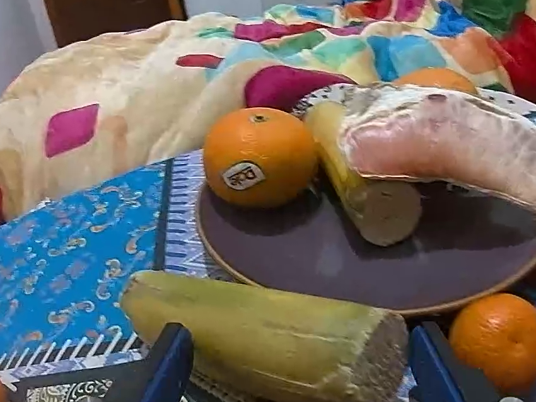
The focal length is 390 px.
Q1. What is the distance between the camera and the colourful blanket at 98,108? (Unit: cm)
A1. Approximately 48.5 centimeters

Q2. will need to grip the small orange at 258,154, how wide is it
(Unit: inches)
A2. Approximately 2.3 inches

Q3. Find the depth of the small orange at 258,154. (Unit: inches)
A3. Approximately 7.2 inches

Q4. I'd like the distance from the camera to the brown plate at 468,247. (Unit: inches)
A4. Approximately 6.6 inches

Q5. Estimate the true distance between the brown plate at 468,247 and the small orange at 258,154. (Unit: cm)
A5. Approximately 10.8 centimeters

